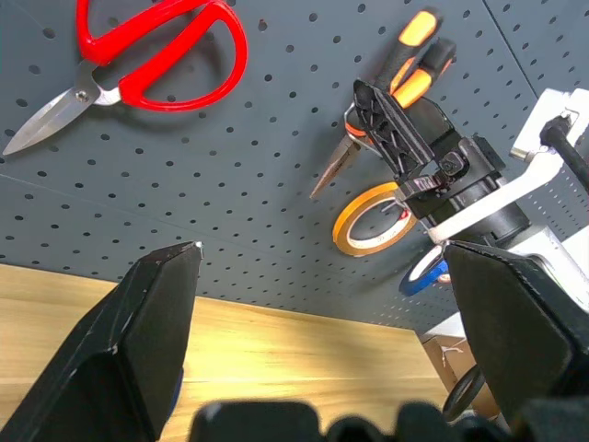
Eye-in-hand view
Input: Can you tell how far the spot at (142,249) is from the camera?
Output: 33.3 centimeters
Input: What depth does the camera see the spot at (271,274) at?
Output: 42.2 centimeters
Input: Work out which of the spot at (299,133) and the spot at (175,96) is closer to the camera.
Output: the spot at (175,96)
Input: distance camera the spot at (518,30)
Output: 28.4 centimeters
